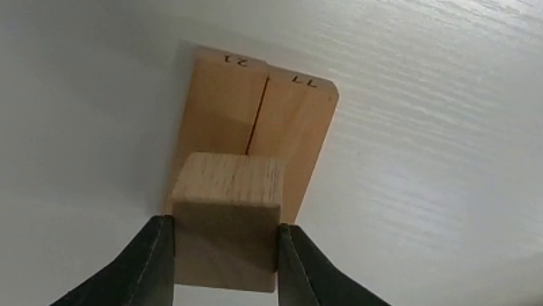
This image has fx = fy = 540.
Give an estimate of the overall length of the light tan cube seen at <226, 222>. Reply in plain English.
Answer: In real life, the light tan cube seen at <226, 222> is about 4.0 cm long.
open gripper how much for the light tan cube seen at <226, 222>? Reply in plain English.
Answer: Measured across, the light tan cube seen at <226, 222> comes to 2.7 cm.
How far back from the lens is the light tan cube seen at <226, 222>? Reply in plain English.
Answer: The light tan cube seen at <226, 222> lies at roughly 14.0 cm from the camera.
